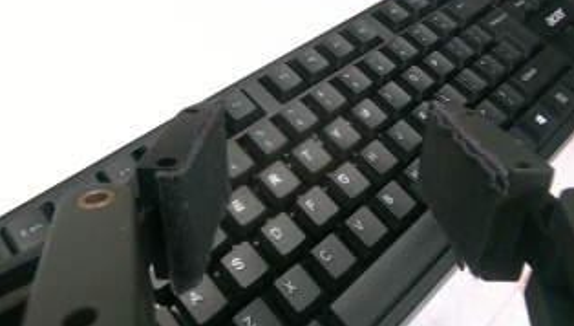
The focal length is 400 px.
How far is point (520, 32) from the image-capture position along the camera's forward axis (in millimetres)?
233

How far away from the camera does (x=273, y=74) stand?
195mm

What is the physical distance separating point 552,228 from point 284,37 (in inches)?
7.81

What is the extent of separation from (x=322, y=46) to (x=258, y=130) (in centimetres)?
6.5

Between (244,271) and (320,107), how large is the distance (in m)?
0.09

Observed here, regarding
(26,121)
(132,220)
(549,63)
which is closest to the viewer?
(132,220)

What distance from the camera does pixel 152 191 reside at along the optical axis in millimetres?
81

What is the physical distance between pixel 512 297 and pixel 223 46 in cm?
19.6

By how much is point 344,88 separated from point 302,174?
0.05 metres

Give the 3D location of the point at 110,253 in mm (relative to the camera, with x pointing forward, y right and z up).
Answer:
(64, -28, -14)

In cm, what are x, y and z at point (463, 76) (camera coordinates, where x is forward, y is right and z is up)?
(20.8, 9.4, 4.6)

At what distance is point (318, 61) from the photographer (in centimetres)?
20.2

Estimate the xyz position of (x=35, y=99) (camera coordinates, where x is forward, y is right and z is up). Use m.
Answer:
(0.199, -0.124, 0.031)

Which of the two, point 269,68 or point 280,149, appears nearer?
point 280,149

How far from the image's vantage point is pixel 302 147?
0.17m

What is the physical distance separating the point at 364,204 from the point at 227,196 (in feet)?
0.25

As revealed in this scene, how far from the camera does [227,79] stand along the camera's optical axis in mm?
219

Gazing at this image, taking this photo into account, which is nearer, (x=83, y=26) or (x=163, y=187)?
(x=163, y=187)

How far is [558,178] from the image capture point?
0.21 meters

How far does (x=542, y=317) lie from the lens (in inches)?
2.78

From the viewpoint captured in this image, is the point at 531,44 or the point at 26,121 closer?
the point at 26,121

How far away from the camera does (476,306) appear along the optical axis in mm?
167

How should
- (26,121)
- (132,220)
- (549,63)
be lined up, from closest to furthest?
(132,220), (26,121), (549,63)
